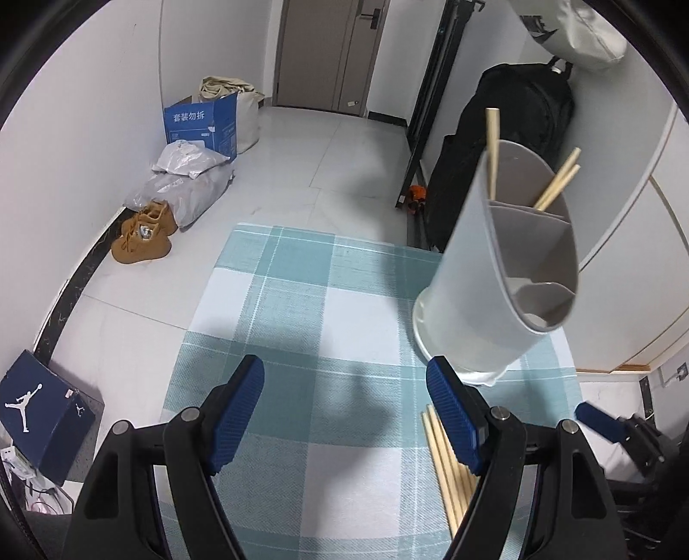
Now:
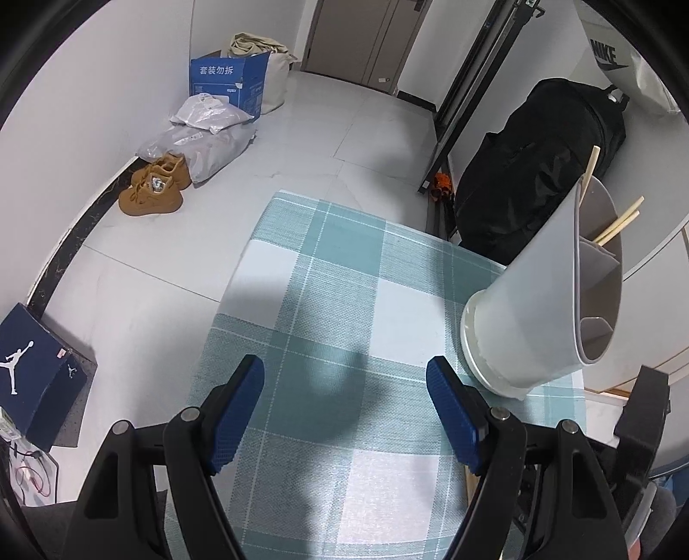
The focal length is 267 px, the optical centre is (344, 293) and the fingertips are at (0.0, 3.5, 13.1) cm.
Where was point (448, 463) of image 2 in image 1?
[413, 455]
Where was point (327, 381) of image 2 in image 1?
[282, 382]
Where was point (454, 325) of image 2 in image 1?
[408, 321]
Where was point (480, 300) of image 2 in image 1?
[428, 292]
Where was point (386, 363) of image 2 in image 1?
[338, 362]
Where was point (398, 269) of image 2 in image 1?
[348, 277]
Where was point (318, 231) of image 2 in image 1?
[271, 253]
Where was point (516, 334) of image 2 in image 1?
[457, 317]
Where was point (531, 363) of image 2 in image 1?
[487, 347]
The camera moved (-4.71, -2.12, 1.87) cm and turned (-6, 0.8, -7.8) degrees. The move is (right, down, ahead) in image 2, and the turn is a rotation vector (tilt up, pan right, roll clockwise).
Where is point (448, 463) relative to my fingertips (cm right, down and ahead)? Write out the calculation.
In image 1: (413, 455)
Lens distortion: too large to triangulate
Estimated depth ≈ 16.6 cm
Right of the camera ≈ 8.2 cm
Down from the camera ≈ 13.3 cm
Offset = (right, down, depth) − fingertips = (8.2, 13.3, 16.6) − (0.0, 3.5, 13.1) = (8.2, 9.8, 3.5) cm
Between the fingers? no
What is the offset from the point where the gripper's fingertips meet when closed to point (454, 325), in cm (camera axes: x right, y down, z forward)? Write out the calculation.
In image 1: (408, 321)
Lens distortion: too large to triangulate
Estimated depth ≈ 23.3 cm
Right of the camera ≈ 10.4 cm
Down from the camera ≈ 3.0 cm
Offset = (right, down, depth) − fingertips = (10.4, 3.0, 23.3) − (0.0, 3.5, 13.1) = (10.4, -0.5, 10.2) cm
Between the fingers? no
